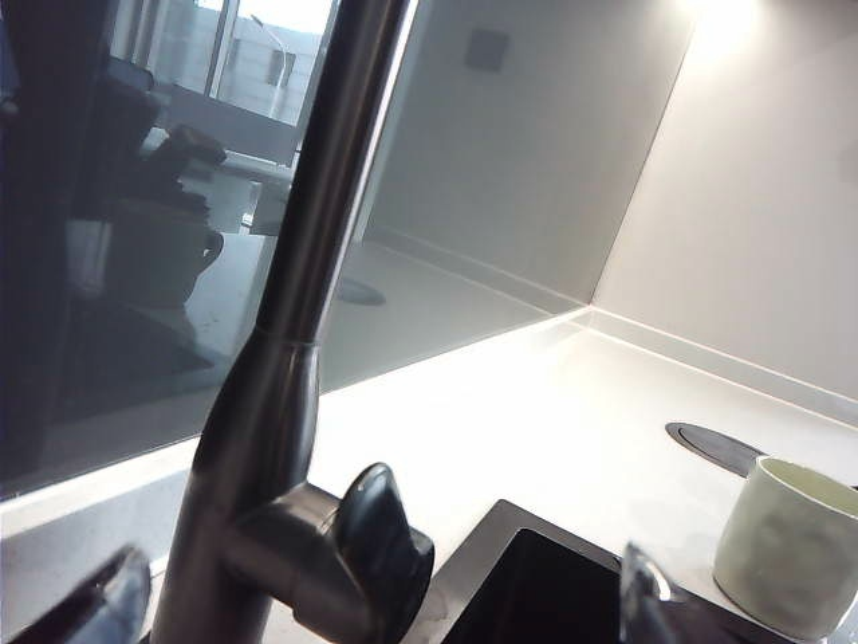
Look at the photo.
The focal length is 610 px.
Prompt: Does the distance from the fingertips to the mug at [787, 546], in a straight line, come to more than 30 centimetres?
Response: yes

Prompt: Which is it for the mug at [787, 546] to reach the faucet at [263, 535]: farther from the camera, or closer to it?
Response: closer

Prompt: The mug at [787, 546] is the target. Which way does the faucet at [263, 535] have to move in the image to reach it, right or left?
Response: right

